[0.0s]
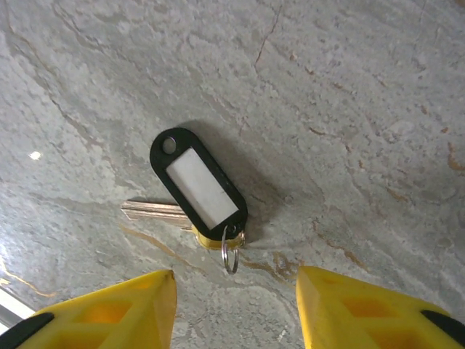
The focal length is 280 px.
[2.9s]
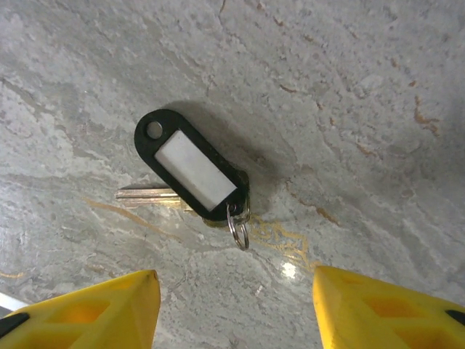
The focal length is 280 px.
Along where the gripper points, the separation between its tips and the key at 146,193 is 1.1 inches.
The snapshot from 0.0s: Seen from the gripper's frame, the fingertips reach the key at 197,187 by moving 0.6 inches left, 0.8 inches up and 1.2 inches forward.
